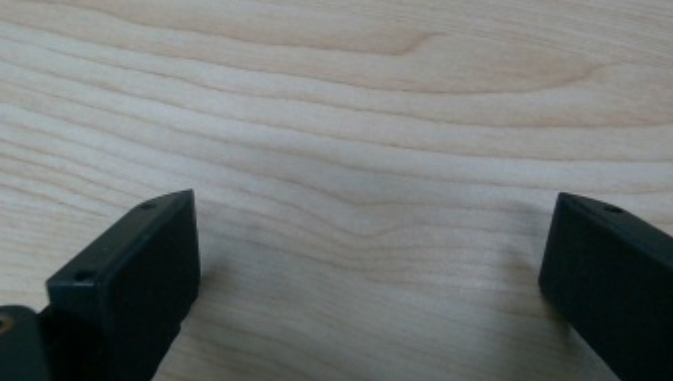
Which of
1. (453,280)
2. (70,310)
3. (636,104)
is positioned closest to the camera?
(70,310)

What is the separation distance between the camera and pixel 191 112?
128mm

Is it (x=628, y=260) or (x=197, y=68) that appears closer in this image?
(x=628, y=260)

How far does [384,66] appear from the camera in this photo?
0.451ft

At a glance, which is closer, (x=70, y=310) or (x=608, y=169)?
(x=70, y=310)

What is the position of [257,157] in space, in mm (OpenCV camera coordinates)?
(-22, -9, 122)

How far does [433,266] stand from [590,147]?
0.061 m

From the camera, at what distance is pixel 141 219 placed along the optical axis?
7.7 centimetres

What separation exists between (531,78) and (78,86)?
0.463 ft

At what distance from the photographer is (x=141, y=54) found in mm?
138

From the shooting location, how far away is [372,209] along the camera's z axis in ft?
0.379

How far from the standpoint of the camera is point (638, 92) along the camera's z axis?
0.136m

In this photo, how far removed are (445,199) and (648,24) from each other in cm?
10.1

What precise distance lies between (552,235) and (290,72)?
0.288 feet

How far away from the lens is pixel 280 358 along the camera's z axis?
9.9 cm

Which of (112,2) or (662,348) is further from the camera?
(112,2)

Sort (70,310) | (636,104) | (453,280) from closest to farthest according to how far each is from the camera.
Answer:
(70,310) < (453,280) < (636,104)

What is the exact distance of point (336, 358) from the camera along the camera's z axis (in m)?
0.100

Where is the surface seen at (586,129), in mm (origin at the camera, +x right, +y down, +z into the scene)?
(74, -18, 130)

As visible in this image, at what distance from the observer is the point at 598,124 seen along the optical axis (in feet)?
0.428

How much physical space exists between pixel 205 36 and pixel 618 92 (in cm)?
13.3

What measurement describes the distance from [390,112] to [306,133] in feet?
0.085

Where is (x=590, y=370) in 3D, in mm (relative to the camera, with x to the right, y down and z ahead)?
(59, 42, 101)
